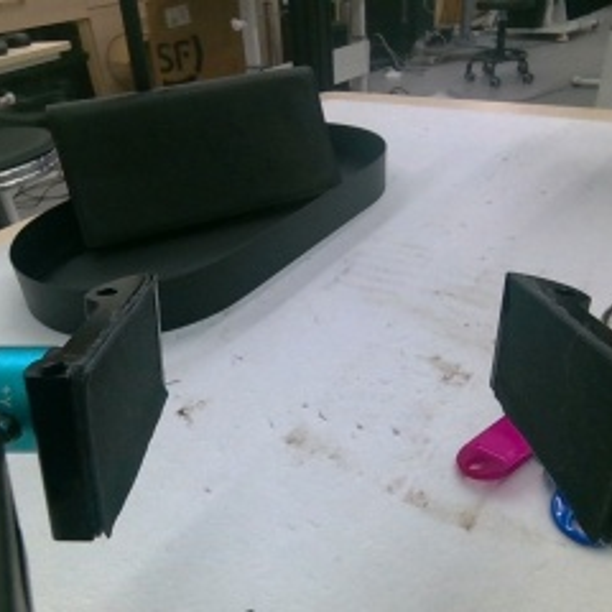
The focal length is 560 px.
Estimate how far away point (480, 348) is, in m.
0.25
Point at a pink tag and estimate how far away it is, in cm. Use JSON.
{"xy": [495, 452], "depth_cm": 19.3}
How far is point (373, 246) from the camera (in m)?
0.35
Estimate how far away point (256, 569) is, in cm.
17.3
